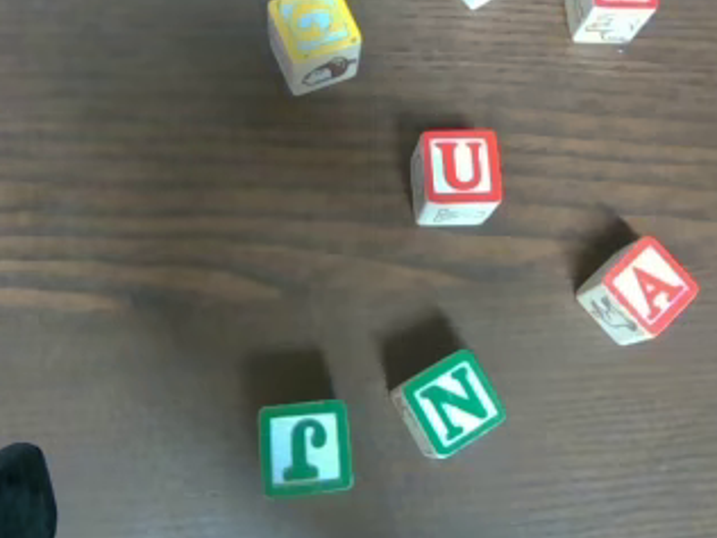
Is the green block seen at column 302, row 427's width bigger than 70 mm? no
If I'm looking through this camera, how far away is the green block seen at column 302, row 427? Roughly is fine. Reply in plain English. From where the picture was taken, the green block seen at column 302, row 427 is about 253 mm away.
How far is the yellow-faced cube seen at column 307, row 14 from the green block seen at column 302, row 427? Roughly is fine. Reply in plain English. The yellow-faced cube seen at column 307, row 14 and the green block seen at column 302, row 427 sit about 160 mm from each other.
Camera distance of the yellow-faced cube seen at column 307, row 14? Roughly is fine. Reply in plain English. As far as I can tell, the yellow-faced cube seen at column 307, row 14 is 297 mm from the camera.
